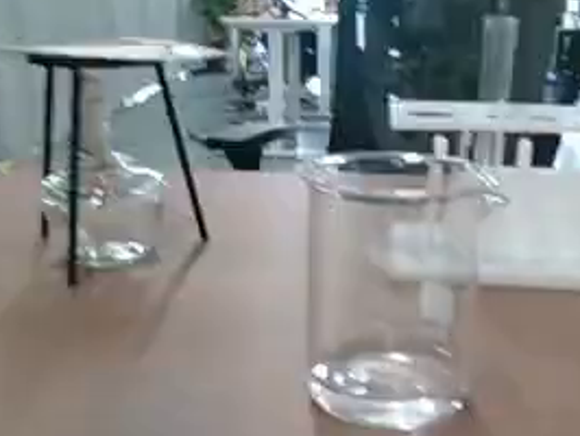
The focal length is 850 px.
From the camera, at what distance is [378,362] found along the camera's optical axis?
1.082 ft

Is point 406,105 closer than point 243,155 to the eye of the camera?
Yes

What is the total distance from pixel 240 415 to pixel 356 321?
64 mm

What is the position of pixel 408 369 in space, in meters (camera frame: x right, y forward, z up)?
(0.047, 0.329, -0.060)

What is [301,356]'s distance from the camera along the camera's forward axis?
40.3cm

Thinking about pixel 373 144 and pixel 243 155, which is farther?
pixel 373 144

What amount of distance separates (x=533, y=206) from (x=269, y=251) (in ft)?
0.57

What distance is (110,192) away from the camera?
0.53 meters

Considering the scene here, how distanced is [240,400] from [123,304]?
0.14 m

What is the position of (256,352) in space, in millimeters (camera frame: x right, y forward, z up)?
(-16, 409, -66)

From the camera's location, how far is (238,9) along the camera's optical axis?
225.43 inches

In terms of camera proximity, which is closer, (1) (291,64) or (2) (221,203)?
(2) (221,203)

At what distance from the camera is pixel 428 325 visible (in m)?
0.33

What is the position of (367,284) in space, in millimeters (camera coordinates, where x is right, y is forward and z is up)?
(30, 322, -26)

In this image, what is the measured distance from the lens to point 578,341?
419 mm

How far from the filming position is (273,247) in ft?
1.89

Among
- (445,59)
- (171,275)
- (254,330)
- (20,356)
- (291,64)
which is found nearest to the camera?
(20,356)

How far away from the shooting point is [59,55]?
48.7cm

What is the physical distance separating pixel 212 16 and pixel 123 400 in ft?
19.31

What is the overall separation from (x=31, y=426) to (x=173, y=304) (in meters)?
0.14

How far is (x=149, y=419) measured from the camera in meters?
0.34

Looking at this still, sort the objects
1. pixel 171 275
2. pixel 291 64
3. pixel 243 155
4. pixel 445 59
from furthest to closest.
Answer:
pixel 291 64 → pixel 445 59 → pixel 243 155 → pixel 171 275

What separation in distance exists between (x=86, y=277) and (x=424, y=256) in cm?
26.4
